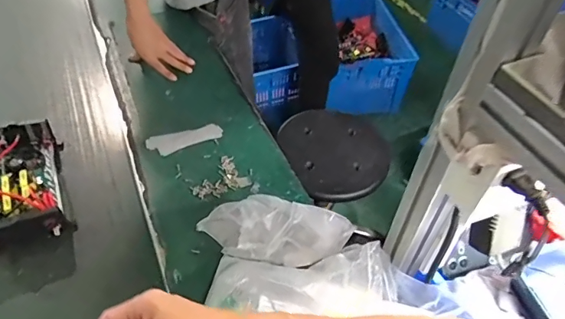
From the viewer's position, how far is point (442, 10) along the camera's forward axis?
2319mm

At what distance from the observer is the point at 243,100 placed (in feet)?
3.24

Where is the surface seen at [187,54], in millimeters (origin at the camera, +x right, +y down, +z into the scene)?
(-231, -253, 1058)

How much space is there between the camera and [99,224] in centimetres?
77.3

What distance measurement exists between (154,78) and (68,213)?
0.39 meters

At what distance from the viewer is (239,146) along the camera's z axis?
0.89m

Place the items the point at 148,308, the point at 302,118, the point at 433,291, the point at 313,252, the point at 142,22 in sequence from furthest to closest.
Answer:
1. the point at 302,118
2. the point at 142,22
3. the point at 313,252
4. the point at 433,291
5. the point at 148,308

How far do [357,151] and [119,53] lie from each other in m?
0.69

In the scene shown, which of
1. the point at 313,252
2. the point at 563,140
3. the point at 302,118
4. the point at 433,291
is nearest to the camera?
the point at 563,140

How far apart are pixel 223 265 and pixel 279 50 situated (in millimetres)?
1411

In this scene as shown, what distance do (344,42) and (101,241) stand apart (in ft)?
5.38

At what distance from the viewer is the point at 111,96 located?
985 millimetres

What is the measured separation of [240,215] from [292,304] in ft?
0.62

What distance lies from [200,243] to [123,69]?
525mm

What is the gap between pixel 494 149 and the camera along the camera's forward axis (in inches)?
14.85

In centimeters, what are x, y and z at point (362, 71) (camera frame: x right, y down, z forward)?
(33.0, -36.5, 186.3)

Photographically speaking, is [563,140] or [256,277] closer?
[563,140]

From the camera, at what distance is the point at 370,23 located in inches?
81.69

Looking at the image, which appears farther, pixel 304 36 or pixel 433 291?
pixel 304 36

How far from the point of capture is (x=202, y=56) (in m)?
1.06

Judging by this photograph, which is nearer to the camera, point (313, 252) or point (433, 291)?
point (433, 291)

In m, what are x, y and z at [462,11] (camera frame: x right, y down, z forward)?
(0.865, -0.710, 2.187)

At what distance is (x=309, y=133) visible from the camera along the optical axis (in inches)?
49.27
